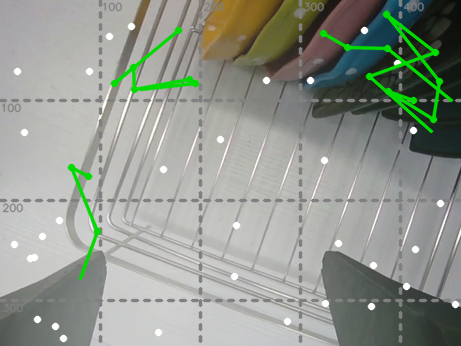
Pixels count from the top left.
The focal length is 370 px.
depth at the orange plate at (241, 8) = 24 cm
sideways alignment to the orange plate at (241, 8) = right 2 cm
